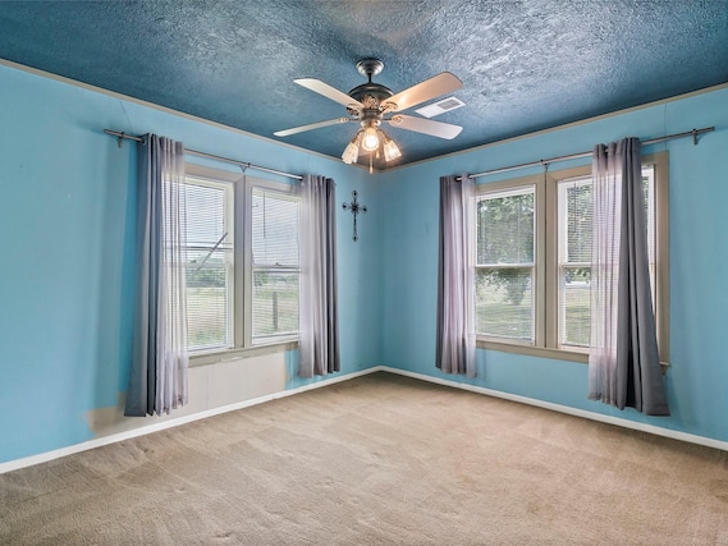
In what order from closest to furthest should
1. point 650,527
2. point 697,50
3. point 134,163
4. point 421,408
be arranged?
point 650,527 < point 697,50 < point 134,163 < point 421,408

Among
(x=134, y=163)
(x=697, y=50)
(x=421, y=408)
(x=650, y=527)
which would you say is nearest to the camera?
(x=650, y=527)

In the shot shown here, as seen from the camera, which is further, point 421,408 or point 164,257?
point 421,408

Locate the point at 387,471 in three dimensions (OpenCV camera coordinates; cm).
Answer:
(15, 133, 272)

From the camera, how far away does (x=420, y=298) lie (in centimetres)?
505

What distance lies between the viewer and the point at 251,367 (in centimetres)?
401

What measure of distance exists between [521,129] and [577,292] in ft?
5.41

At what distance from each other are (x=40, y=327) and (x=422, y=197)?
396 cm

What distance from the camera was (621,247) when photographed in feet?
11.1

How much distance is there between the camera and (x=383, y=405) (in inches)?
158

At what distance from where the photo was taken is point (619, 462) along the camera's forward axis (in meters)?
2.88

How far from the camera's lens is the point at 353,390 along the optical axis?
14.9ft

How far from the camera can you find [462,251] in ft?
14.7

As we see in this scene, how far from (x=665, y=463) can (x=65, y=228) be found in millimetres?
4542

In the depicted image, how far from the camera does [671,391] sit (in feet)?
10.8

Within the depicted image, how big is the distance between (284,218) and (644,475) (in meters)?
3.69

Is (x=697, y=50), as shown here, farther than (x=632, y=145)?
No

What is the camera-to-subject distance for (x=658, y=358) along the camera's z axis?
10.7ft

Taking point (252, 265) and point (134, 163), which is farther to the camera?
point (252, 265)

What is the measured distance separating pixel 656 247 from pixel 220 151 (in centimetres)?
386

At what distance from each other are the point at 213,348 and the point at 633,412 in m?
3.72

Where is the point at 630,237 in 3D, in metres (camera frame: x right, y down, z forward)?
(2.13, -0.29, 3.33)

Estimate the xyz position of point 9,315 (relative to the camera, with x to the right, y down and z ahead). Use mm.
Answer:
(-2352, 279, 2606)
